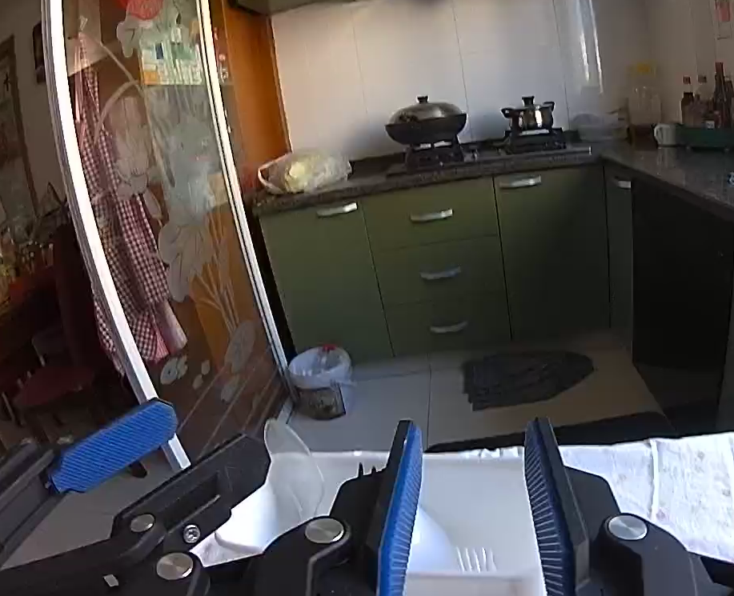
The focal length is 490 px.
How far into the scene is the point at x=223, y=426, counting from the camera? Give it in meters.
1.4 m.
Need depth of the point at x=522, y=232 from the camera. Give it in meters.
1.7 m.
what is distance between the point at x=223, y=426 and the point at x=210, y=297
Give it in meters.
0.4 m.
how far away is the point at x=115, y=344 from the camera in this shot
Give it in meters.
1.0 m.
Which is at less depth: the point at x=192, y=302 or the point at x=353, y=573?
The point at x=353, y=573.
